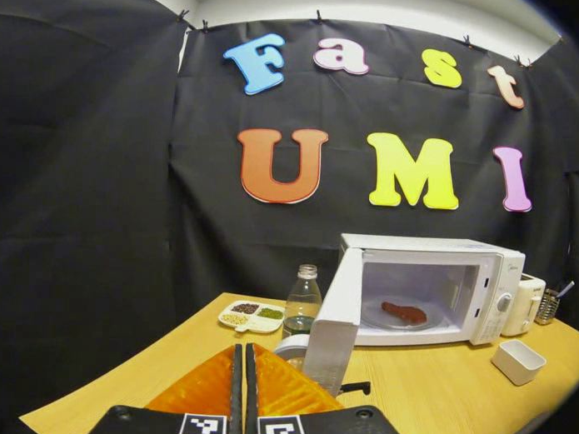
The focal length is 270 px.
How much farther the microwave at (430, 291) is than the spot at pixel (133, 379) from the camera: 340 millimetres.
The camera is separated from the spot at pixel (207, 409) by 68 millimetres.
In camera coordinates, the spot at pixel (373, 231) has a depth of 854 millimetres.
